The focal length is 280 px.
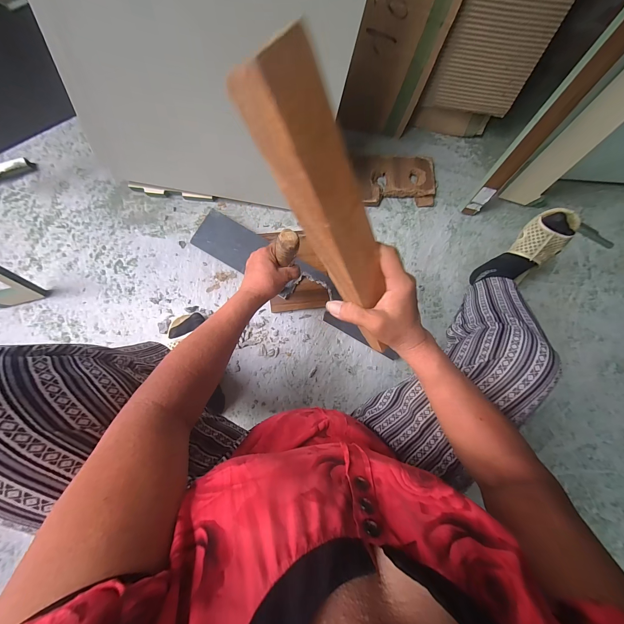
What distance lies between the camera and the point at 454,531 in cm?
19.7

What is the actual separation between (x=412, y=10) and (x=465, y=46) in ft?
0.486

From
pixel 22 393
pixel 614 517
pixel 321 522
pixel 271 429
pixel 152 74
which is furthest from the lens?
pixel 614 517

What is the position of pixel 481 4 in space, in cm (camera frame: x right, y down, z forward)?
(32.6, -59.0, 52.9)

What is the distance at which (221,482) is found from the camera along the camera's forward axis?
20.1 cm

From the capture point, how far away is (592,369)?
734 mm

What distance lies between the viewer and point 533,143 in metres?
0.580

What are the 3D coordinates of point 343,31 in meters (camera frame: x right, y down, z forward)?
(0.048, -0.423, 0.415)

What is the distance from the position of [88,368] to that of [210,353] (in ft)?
0.370

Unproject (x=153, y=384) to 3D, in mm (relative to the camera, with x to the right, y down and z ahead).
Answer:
(-153, 70, 267)

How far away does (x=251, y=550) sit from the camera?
0.158 metres

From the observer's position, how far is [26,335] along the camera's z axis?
58.2 centimetres

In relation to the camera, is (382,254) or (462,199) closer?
(382,254)

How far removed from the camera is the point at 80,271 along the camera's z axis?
60.7 cm

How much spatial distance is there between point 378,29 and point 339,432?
2.452ft

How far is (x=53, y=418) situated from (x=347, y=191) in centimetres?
31.4

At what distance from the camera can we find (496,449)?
287mm

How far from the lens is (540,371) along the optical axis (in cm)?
33.2

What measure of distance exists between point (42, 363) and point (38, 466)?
0.085 meters

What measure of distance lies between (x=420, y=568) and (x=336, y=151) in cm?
28.7

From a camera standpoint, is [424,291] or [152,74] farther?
[424,291]

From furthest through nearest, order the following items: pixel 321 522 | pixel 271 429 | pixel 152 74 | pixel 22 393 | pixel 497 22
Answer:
pixel 497 22 → pixel 152 74 → pixel 271 429 → pixel 22 393 → pixel 321 522
